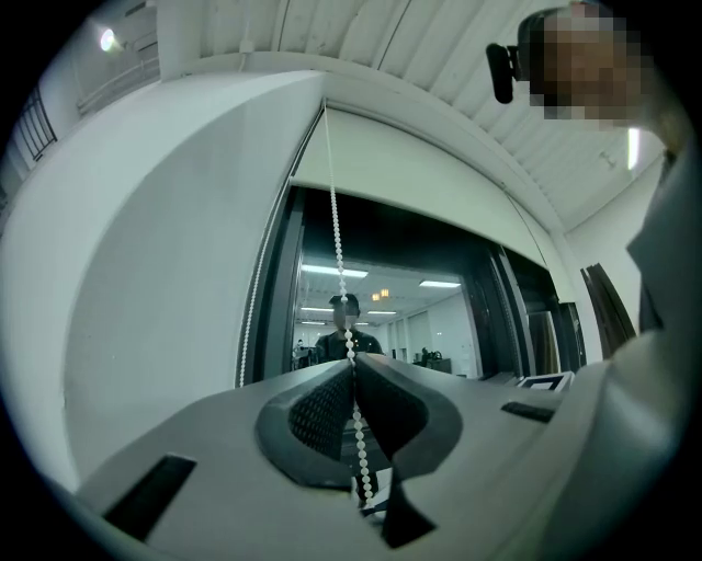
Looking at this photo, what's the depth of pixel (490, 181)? 101.7 cm
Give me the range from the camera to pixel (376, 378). 8.2 cm
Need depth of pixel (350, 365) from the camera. 9.9 cm
